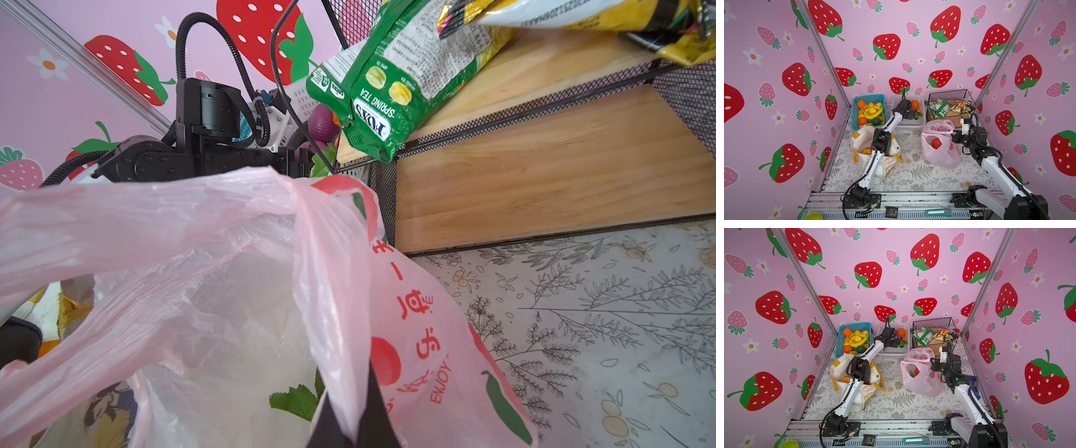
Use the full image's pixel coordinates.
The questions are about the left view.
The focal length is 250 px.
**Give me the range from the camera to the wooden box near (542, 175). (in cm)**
Approximately 27.5 cm.

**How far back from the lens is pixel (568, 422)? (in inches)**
7.4 in from the camera.

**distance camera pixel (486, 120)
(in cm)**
The camera is 16.3 cm from pixel (486, 120).

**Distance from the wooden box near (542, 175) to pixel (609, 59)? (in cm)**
They're about 16.2 cm apart.

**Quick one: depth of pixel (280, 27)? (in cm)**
Roughly 44.8 cm from the viewpoint.

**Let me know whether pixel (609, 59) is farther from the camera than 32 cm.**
No.

